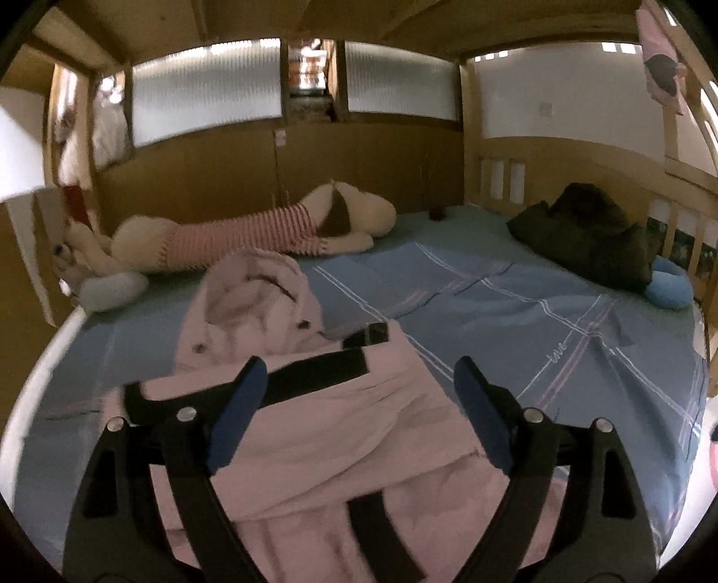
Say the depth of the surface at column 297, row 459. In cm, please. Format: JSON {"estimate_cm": 21.9}
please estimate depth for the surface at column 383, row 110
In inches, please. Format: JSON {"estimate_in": 45.4}
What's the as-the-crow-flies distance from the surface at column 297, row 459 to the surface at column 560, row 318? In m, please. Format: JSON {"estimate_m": 0.566}
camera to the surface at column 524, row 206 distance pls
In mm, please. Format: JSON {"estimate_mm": 1143}
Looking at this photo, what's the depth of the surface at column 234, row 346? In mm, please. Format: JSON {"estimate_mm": 399}
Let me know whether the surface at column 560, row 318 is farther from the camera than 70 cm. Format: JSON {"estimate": false}
